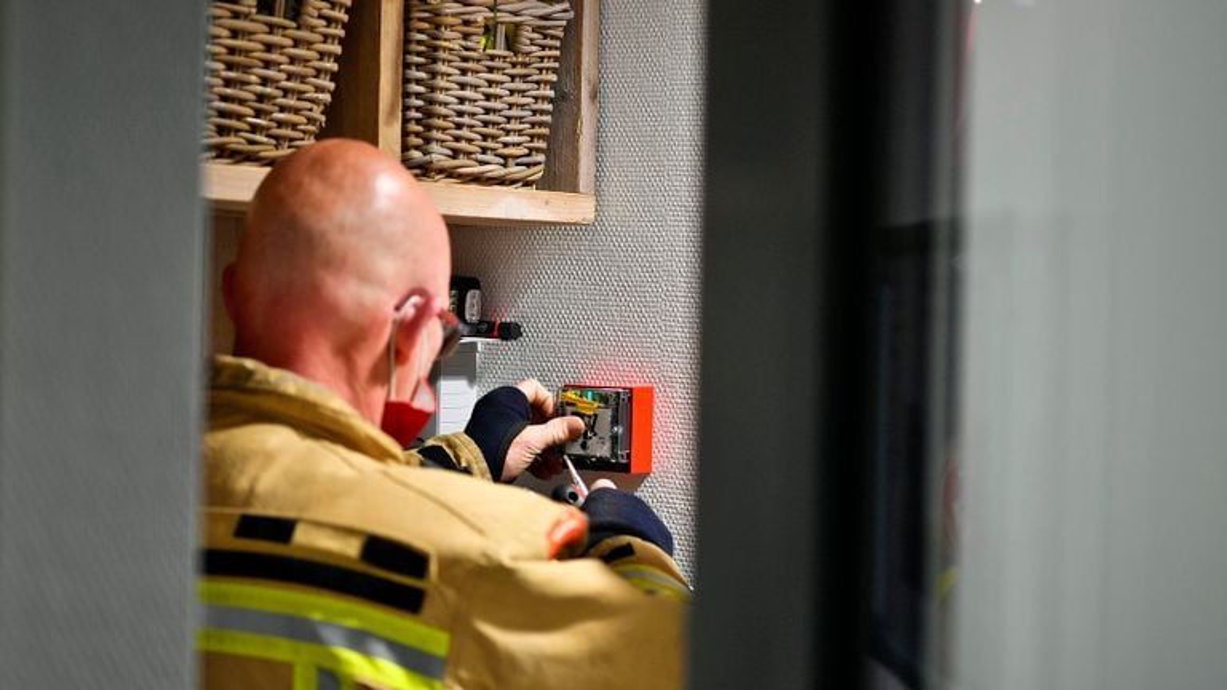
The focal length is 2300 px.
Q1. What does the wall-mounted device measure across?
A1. 0.11 meters.

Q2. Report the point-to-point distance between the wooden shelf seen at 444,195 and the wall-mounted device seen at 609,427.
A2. 0.34 meters.

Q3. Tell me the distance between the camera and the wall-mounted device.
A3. 2.36 meters.

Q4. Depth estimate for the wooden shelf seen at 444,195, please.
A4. 2.17 meters.

